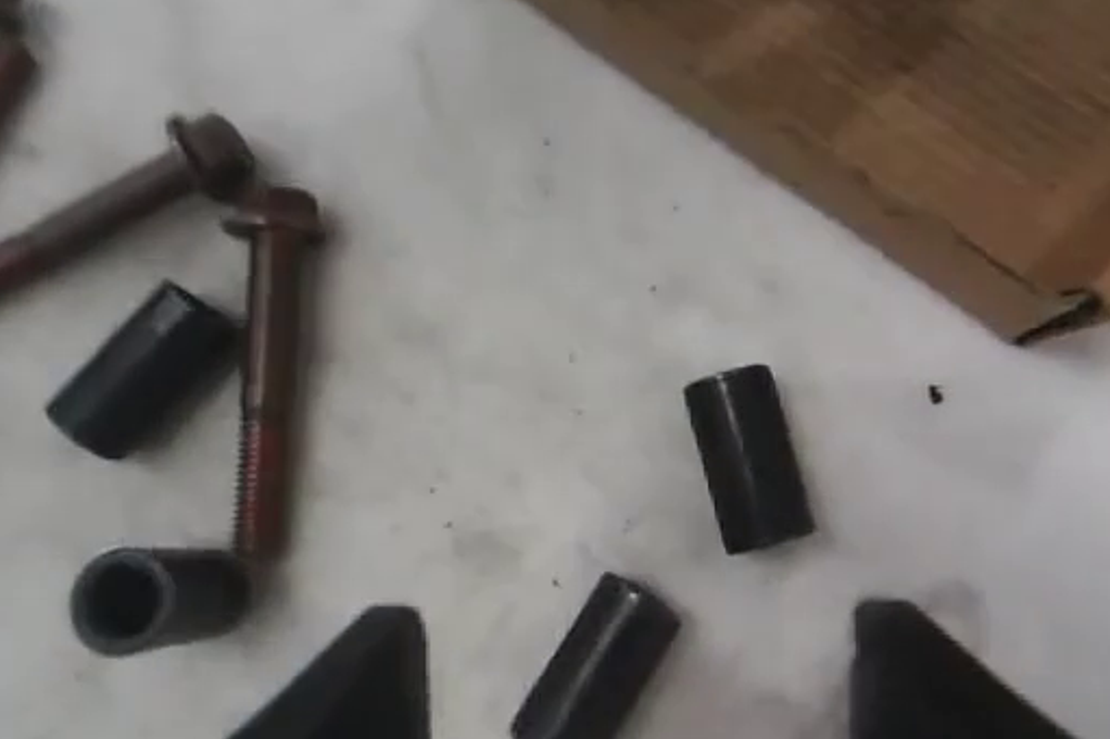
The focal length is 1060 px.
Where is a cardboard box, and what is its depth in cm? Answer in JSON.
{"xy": [856, 129], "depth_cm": 22.8}
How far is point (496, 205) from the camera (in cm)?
22.9
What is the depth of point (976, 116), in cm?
22.9
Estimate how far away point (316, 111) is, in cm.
23.4
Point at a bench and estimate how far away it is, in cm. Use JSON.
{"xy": [489, 238], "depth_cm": 22.7}
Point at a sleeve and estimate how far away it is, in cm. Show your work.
Position in the image: (598, 677)
Edges: (556, 652), (637, 703)
Size in pixels = sqrt((637 - 556)^2 + (703 - 652)^2) = 96 px
True size ≈ 1.8 cm
Depth = focal length * true size / size in pixels = 1060 * 1.8 / 96 = 19.9 cm
